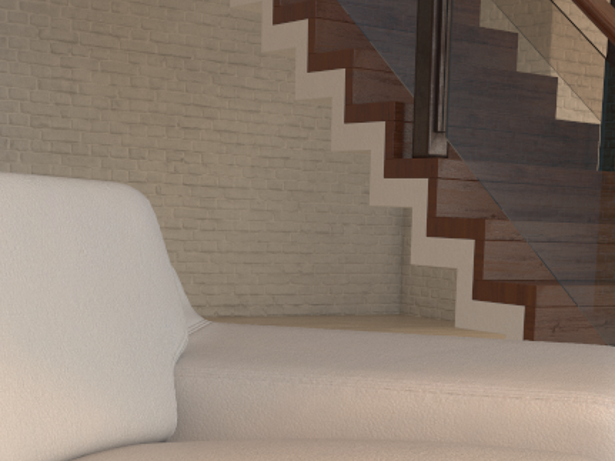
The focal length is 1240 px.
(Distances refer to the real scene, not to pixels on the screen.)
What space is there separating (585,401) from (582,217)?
197 cm

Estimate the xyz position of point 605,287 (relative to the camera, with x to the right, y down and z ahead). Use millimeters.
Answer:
(854, 157, 3543)

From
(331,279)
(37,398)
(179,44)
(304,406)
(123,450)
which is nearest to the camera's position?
(37,398)

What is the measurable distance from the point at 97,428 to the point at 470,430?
522mm

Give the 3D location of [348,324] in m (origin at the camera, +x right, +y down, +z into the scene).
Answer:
(0.28, 0.64, 8.55)

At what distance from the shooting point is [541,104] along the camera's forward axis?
3.80m

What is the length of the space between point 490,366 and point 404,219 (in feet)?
25.6

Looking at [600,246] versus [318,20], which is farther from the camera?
[318,20]

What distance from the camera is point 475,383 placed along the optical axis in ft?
5.90

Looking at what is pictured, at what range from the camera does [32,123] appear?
8.13 metres

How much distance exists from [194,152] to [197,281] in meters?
0.86

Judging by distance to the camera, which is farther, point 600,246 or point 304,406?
point 600,246

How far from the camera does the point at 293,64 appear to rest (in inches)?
359

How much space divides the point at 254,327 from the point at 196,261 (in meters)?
6.58

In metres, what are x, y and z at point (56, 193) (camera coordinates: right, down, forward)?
(-0.33, -0.04, 1.73)

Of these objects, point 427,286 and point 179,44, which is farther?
point 427,286

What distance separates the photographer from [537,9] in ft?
12.6

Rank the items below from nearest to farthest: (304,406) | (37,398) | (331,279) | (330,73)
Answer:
1. (37,398)
2. (304,406)
3. (330,73)
4. (331,279)

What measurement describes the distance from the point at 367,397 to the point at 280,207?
729 cm

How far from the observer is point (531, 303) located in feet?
12.3

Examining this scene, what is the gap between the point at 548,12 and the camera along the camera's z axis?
3.79 m

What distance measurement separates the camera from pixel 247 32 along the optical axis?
8927 mm

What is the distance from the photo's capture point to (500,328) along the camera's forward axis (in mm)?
3850
